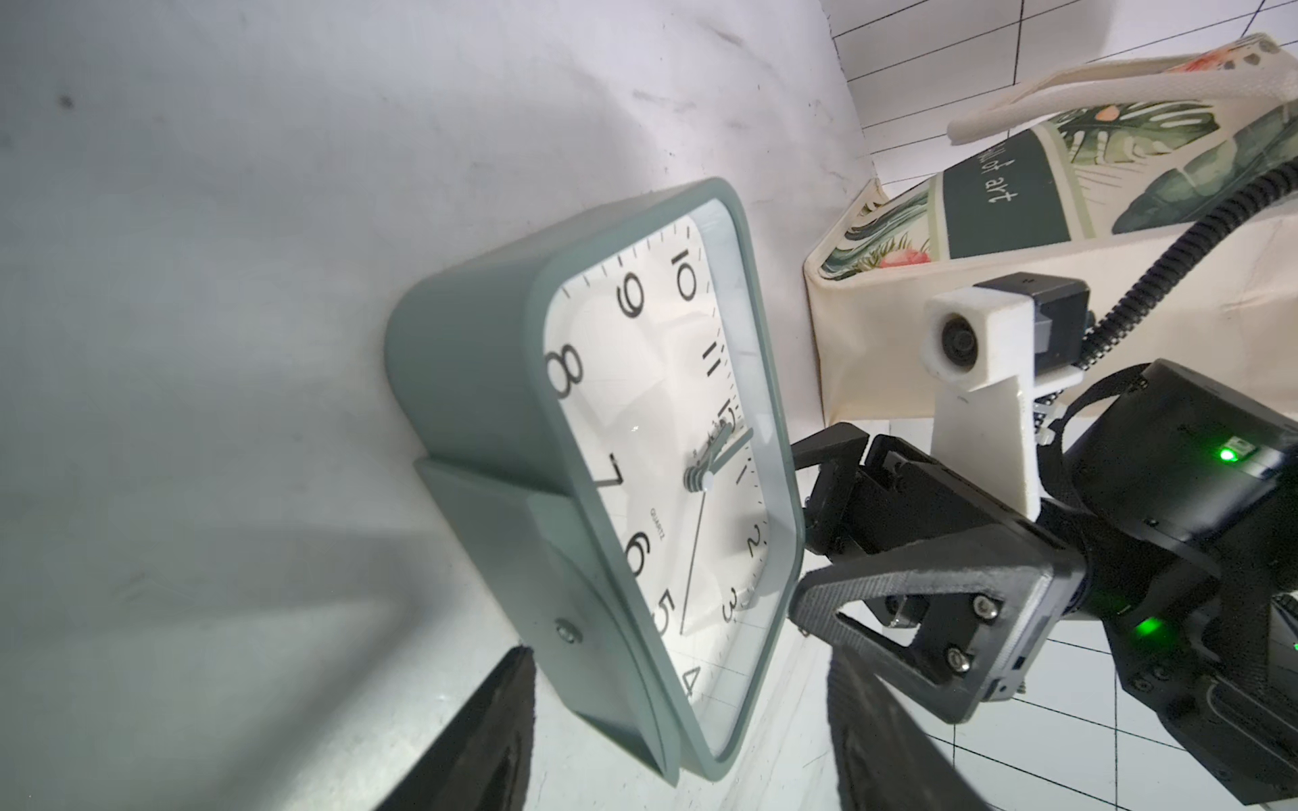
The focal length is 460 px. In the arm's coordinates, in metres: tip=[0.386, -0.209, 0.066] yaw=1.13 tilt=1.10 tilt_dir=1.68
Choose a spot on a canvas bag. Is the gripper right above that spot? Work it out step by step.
Canvas bag: pixel (1079, 198)
Where the gripper would land: (637, 653)
Error right in the image ≈ 0.276 m
Error up in the image ≈ 0.172 m
Image right, in the arm's axes = (cos(yaw), sin(yaw)) = (cos(1.13), sin(1.13)) = (0.427, 0.904)
Image up, in the arm's axes = (-sin(yaw), cos(yaw)) = (-0.904, 0.427)
Move = error right · image right + error up · image up = 0.276 · (0.427, 0.904) + 0.172 · (-0.904, 0.427) = (-0.038, 0.323) m
New position = tip + move = (0.386, -0.209) + (-0.038, 0.323) = (0.348, 0.114) m
Length of the move = √((-0.038)² + 0.323²) = 0.325 m
Lined up (within 0.02 m)? 0.325 ≥ 0.02, so no
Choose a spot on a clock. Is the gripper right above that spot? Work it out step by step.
Clock: pixel (583, 370)
Where the gripper would land: (637, 653)
Error right in the image ≈ -0.016 m
Error up in the image ≈ 0.058 m
Image right, in the arm's axes = (cos(yaw), sin(yaw)) = (cos(1.13), sin(1.13)) = (0.427, 0.904)
Image up, in the arm's axes = (-sin(yaw), cos(yaw)) = (-0.904, 0.427)
Move = error right · image right + error up · image up = -0.016 · (0.427, 0.904) + 0.058 · (-0.904, 0.427) = (-0.059, 0.010) m
New position = tip + move = (0.386, -0.209) + (-0.059, 0.010) = (0.327, -0.199) m
Length of the move = √((-0.059)² + 0.010²) = 0.060 m
Lined up (within 0.02 m)? 0.060 ≥ 0.02, so no
